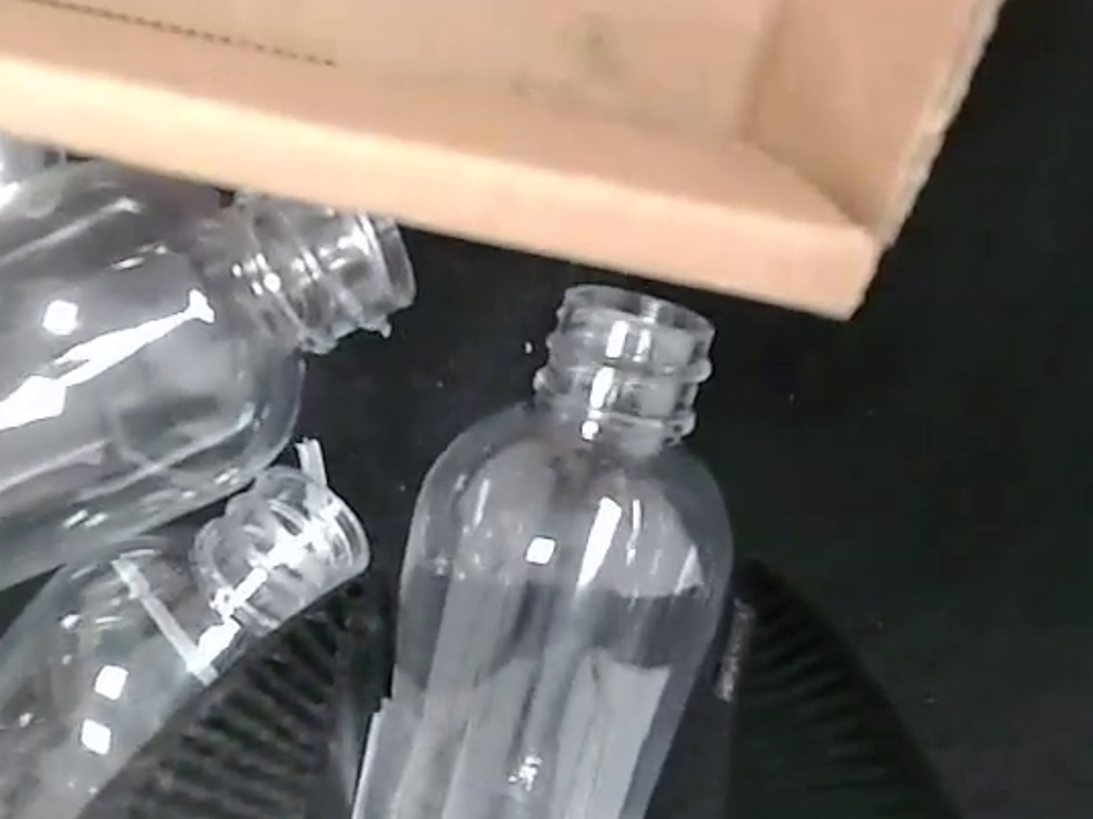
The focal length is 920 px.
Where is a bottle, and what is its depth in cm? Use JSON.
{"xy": [84, 350], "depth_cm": 11.0}
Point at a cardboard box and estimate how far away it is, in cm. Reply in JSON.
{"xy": [679, 121], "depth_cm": 11.2}
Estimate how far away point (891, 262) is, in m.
0.121
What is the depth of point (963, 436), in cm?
13.0
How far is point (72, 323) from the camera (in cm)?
10.9
